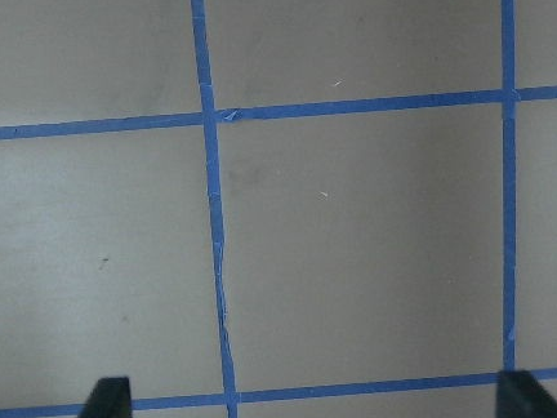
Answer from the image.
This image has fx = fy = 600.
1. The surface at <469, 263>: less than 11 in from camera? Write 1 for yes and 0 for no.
0
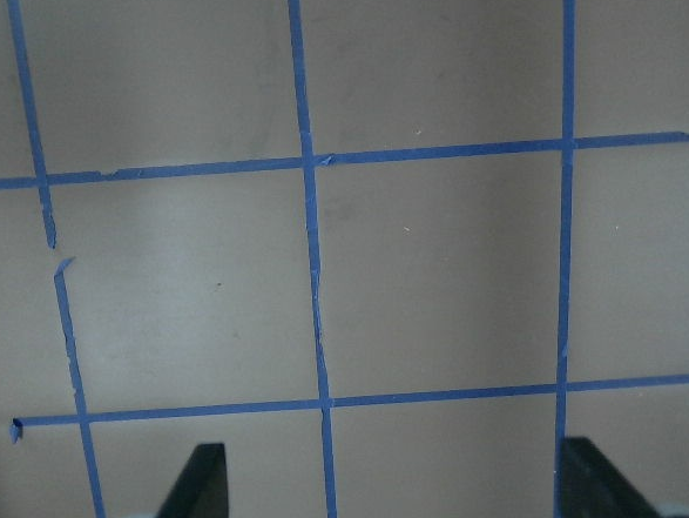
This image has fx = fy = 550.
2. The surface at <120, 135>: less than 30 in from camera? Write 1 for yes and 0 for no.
1
